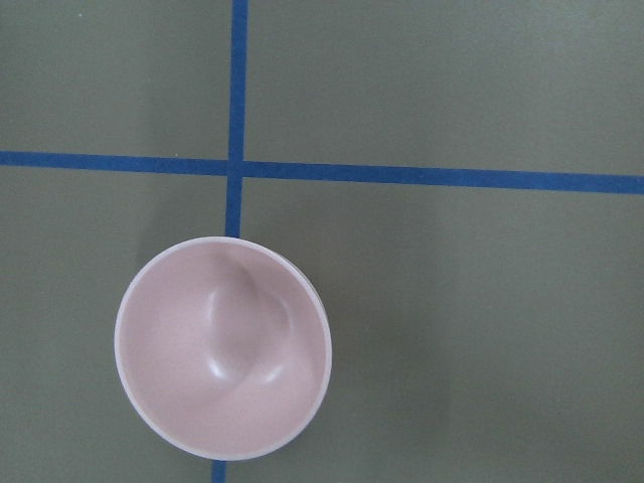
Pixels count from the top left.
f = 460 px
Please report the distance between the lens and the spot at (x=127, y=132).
30.0 cm
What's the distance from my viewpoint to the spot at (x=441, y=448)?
28.2 cm
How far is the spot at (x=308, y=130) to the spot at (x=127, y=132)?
11.9 cm
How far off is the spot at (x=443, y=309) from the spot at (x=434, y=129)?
10.6 cm
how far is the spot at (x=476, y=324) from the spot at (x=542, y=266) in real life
5.0 cm
